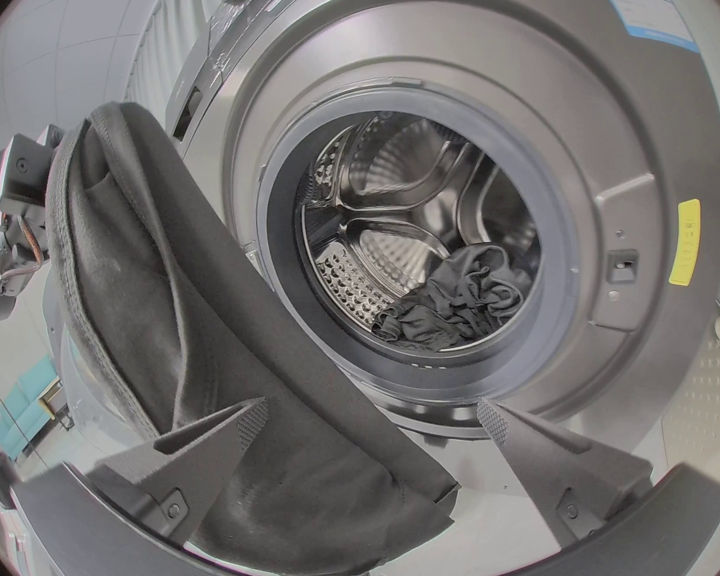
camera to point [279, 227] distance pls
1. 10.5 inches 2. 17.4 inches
1.
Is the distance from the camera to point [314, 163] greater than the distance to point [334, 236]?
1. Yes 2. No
2.
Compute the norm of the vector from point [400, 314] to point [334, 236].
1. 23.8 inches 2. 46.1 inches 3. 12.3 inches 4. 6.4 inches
3.
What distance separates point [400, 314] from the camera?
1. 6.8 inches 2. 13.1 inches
2.
